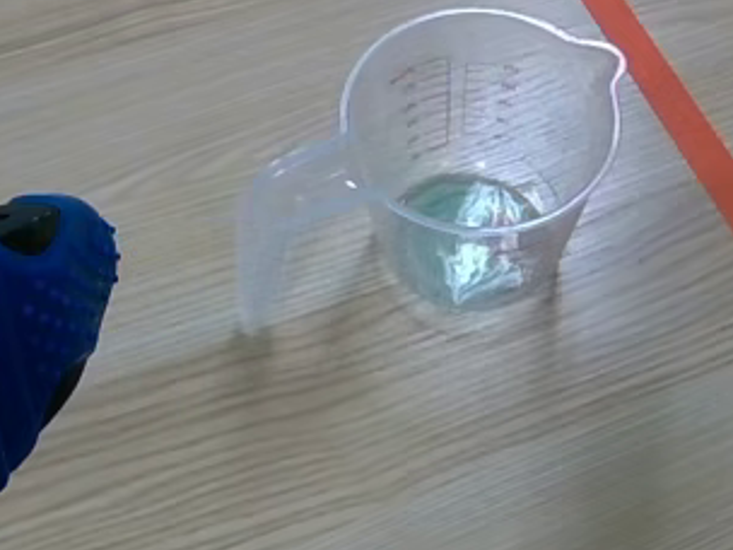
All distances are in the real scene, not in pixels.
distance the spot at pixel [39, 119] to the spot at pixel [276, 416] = 0.176 metres
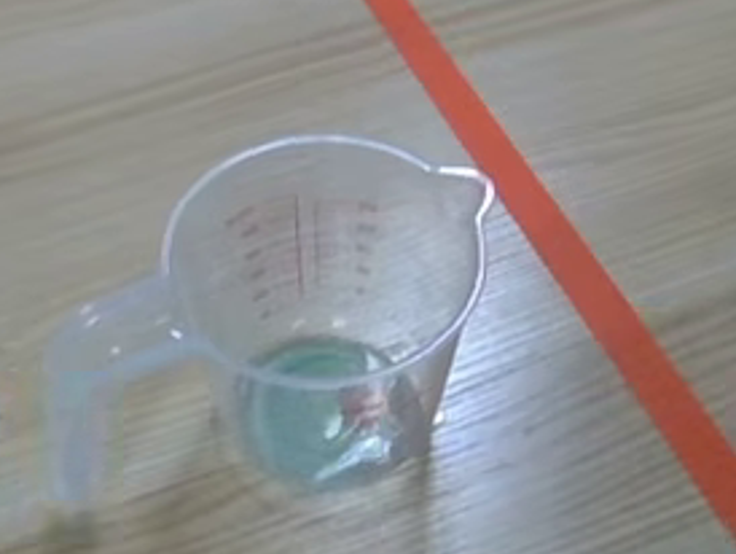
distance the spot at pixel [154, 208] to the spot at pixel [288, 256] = 0.093 metres
